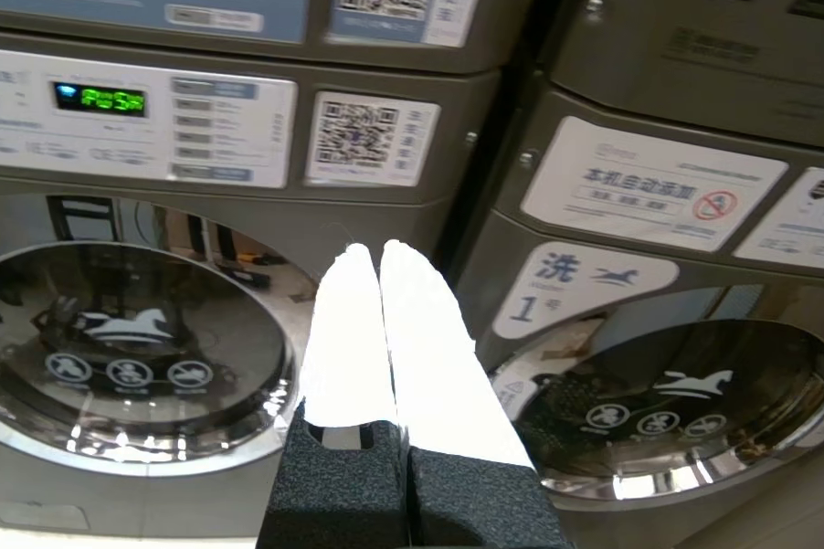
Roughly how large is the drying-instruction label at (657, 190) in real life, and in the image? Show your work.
True size ≈ 19.4 cm
Edge pixels: (540, 165), (751, 210)
Apparent size = √((751 − 540)² + (210 − 165)²) = 216 px
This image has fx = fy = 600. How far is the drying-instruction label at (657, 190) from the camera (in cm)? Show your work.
Distance = focal length × true size ÷ apparent size = 600 × 19.4 ÷ 216 = 53.9 cm
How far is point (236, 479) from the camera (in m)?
0.955
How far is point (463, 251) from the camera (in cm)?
63.4
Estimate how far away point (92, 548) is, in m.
1.113
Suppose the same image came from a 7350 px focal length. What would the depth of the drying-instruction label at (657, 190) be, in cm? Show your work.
Distance = focal length × true size ÷ apparent size = 7350 × 19.4 ÷ 216 = 660.1 cm
